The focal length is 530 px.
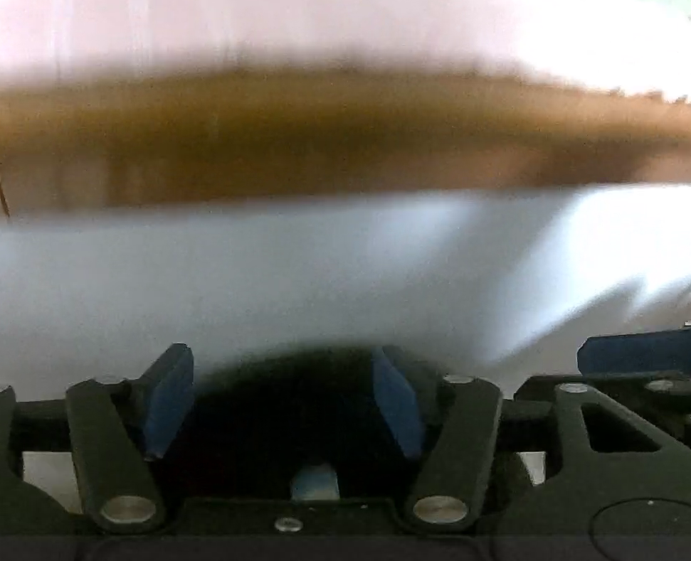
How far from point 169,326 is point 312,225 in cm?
10.4

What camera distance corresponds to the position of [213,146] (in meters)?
0.15

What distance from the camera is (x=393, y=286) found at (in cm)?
32.2

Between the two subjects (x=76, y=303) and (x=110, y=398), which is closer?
(x=110, y=398)

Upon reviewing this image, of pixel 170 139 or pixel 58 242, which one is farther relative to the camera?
pixel 58 242

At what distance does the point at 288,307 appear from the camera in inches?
11.88

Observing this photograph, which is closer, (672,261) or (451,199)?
(451,199)

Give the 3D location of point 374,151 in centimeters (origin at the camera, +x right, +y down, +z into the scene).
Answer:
(1.0, -4.4, 17.9)

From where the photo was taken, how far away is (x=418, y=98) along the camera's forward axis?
6.01 inches

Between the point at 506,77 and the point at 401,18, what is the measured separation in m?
0.04

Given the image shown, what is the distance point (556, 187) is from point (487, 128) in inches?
3.80

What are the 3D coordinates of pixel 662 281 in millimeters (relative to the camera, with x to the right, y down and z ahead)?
(380, 11, 555)

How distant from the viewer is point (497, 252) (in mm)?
330

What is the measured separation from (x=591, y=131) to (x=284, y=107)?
13.0cm

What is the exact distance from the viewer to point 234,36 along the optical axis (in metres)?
0.13

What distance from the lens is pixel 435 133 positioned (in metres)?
0.17

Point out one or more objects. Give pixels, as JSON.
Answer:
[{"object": "black trash bin", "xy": [292, 384]}]

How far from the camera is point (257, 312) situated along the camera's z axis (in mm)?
296
